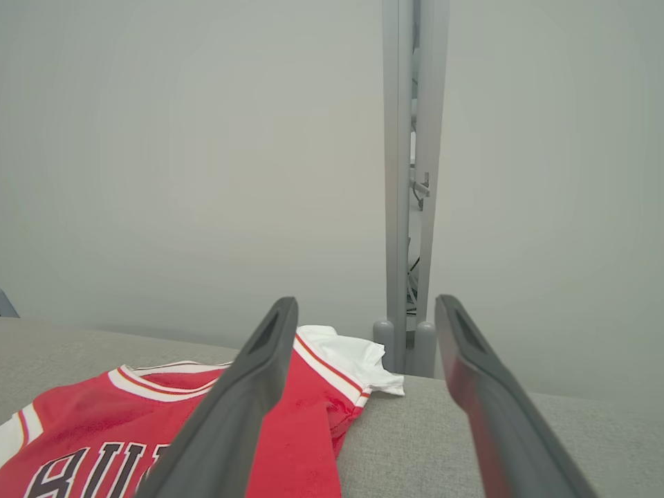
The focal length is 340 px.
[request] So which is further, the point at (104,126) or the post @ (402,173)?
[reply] point at (104,126)
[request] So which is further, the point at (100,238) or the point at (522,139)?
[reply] point at (100,238)
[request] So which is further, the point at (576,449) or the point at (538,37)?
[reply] point at (538,37)
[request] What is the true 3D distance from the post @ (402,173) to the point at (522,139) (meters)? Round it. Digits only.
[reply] 0.16
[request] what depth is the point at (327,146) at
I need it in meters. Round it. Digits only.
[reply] 0.51
